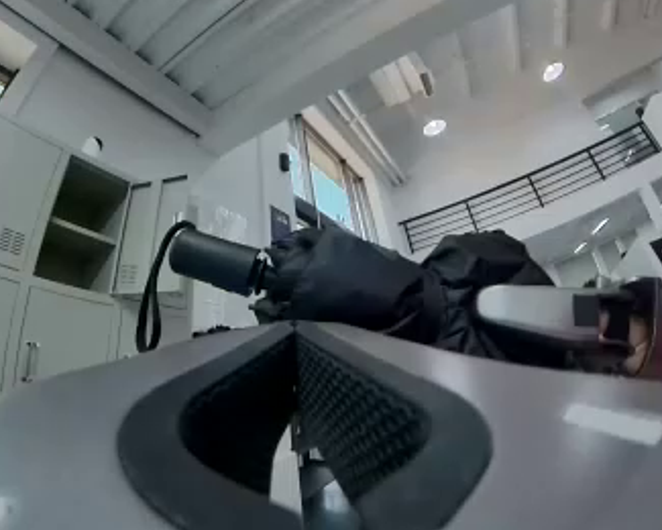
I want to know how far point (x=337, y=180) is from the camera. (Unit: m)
5.81 meters
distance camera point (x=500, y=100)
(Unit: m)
6.47 meters
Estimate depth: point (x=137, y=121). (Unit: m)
1.49 meters
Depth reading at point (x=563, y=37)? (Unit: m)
5.13 meters
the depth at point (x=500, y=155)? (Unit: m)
6.53 meters
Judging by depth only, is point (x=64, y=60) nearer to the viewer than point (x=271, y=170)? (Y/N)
Y
